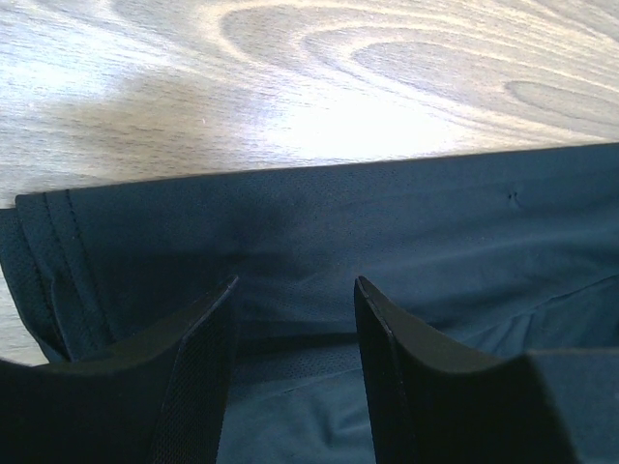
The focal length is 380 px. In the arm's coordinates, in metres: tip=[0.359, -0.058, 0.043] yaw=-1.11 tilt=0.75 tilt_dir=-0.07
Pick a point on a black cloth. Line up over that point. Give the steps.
Black cloth: at (495, 246)
Going straight down, the gripper lands at: (273, 264)
Error right in the picture ~ 0.141 m
Error up in the picture ~ -0.009 m (measured parallel to the ground, though from here the point appears above the landing spot)
Picture right, in the arm's axes = (cos(yaw), sin(yaw)) = (cos(-1.11), sin(-1.11)) = (0.445, -0.896)
Picture up, in the arm's axes = (-sin(yaw), cos(yaw)) = (0.896, 0.445)
Move = error right * picture right + error up * picture up = 0.141 * (0.445, -0.896) + (-0.009) * (0.896, 0.445) = (0.055, -0.130) m
New position = tip + move = (0.359, -0.058) + (0.055, -0.130) = (0.414, -0.188) m
Length of the move = sqrt(0.055**2 + (-0.130)**2) = 0.141 m
Lined up already (within 0.02 m)? 0.141 >= 0.02, so no
